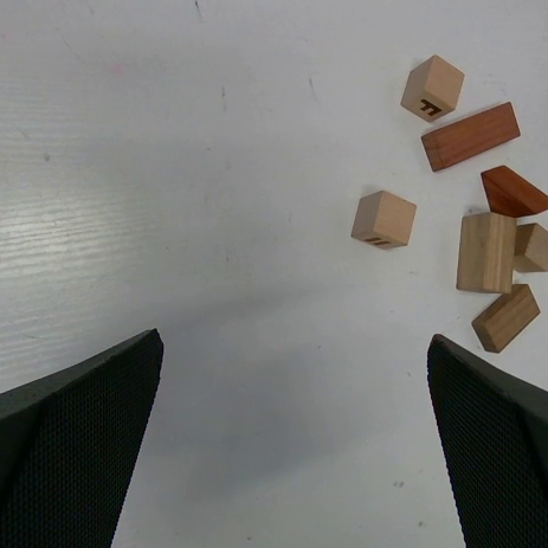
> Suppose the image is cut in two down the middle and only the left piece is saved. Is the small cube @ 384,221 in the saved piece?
no
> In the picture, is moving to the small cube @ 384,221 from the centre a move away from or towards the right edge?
towards
